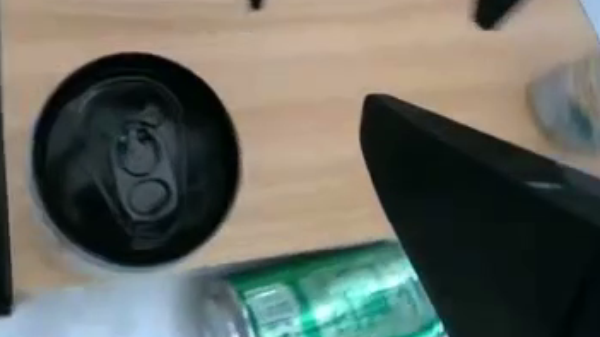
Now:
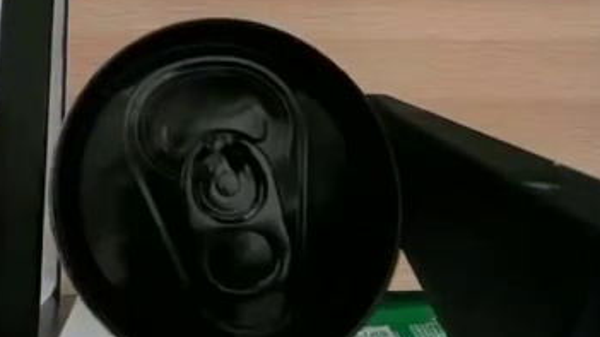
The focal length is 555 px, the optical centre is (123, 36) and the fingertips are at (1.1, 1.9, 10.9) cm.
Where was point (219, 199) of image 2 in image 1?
[132, 162]
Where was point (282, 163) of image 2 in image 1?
[170, 140]
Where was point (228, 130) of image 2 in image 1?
[137, 121]
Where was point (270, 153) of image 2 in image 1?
[163, 134]
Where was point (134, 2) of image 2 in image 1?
[60, 45]
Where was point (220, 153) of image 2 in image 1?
[133, 134]
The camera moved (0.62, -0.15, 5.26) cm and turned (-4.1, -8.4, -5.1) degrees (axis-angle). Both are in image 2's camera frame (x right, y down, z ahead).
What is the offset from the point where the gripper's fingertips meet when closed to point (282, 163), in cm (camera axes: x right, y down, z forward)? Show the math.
Match in image 1: (170, 140)
Lens distortion: small
With the camera's turn undone = (170, 140) rotated by (4.1, 8.4, 5.1) degrees = (245, 109)
Parallax in y = 109 − 163 = -54 px
Pixels from centre = 109 − 36 = 73 px
Depth = (focal length × move down − pixels from centre × move ahead) ÷ parallax = (555 × (-0.15) − 73 × 5.26) ÷ (-54) = (-83.25 − 383.98) ÷ (-54) = -467.23 ÷ (-54) = 8.7 cm
Right of the camera = (x − centre x) × depth ÷ focal length = (282 − 123) × 8.7 ÷ 555 = 2.5 cm
Down from the camera = (y − centre y) × depth ÷ focal length = (163 − 36) × 8.7 ÷ 555 = 2.0 cm
From the fingertips = (right, down, depth) − fingertips = (2.5, 2.0, 8.7) − (1.1, 1.9, 10.9) = (1.4, 0.1, -2.2) cm
If I closed now, would that point be between the fingertips? yes
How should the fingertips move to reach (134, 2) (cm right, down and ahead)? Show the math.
Match in image 1: (60, 45)
Lens distortion: small
With the camera's turn undone = (60, 45) rotated by (4.1, 8.4, 5.1) degrees = (143, 3)
Parallax in x = 143 − 134 = 9 px, too small to triangulate
Depth ≈ 26.4 cm
Right of the camera = (x − centre x) × depth ÷ focal length = (134 − 123) × 26.4 ÷ 555 = 0.5 cm
Down from the camera = (y − centre y) × depth ÷ focal length = (2 − 36) × 26.4 ÷ 555 = -1.6 cm
From the fingertips = (right, down, depth) − fingertips = (0.5, -1.6, 26.4) − (1.1, 1.9, 10.9) = (-0.6, -3.5, 15.5) cm
If I closed now, would that point be between the fingertips? no
